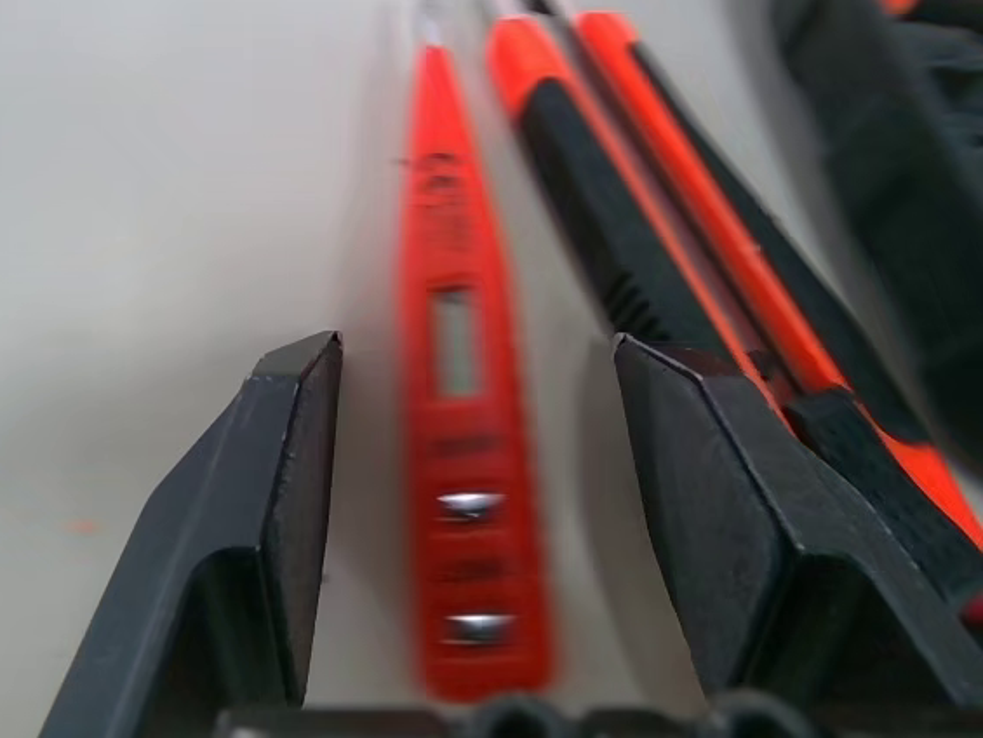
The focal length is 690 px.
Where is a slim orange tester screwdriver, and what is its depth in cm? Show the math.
Pixel: (453, 408)
Opposite edges: (400, 378), (518, 365)
Apparent span = √((518 - 400)² + (378 - 365)²) = 119 px
Physical span ≈ 1.6 cm
Depth = focal length · physical span / apparent span = 690 · 1.6 / 119 = 9.3 cm
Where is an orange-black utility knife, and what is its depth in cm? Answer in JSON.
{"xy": [653, 251], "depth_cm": 10.3}
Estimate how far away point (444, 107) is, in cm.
11.3
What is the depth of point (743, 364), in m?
0.097
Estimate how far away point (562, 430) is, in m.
0.103
